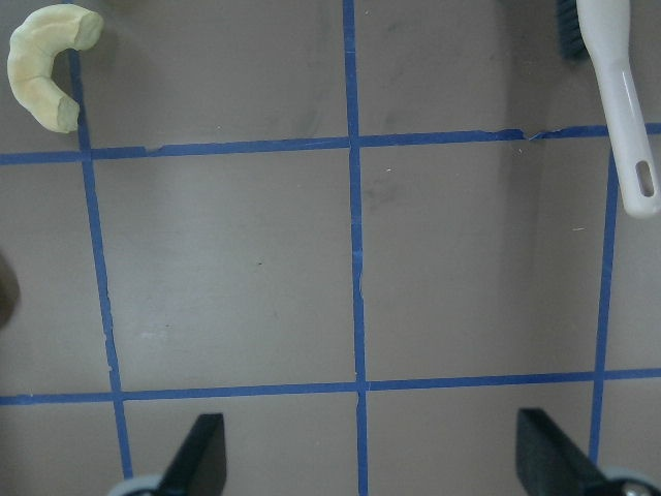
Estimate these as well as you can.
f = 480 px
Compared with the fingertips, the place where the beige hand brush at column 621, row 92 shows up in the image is higher.
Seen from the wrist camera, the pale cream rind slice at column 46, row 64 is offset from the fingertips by 256 mm to the left.
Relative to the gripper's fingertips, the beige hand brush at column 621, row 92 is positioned 209 mm to the right, 158 mm up and 220 mm forward.
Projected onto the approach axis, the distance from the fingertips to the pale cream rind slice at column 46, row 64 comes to 263 mm.
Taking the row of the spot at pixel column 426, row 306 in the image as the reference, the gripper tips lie below it.
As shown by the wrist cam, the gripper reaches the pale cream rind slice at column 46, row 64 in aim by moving up.
